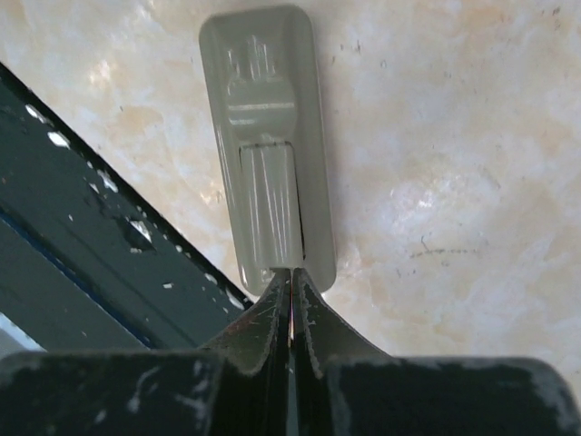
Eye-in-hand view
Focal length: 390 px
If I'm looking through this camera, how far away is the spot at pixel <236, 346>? about 77 millimetres
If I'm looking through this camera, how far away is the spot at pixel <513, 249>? about 192 millimetres
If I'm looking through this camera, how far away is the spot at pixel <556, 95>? about 169 millimetres
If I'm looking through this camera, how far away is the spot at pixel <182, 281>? about 223 millimetres
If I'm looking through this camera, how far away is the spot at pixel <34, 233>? about 226 millimetres
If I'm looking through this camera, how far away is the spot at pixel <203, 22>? about 181 millimetres
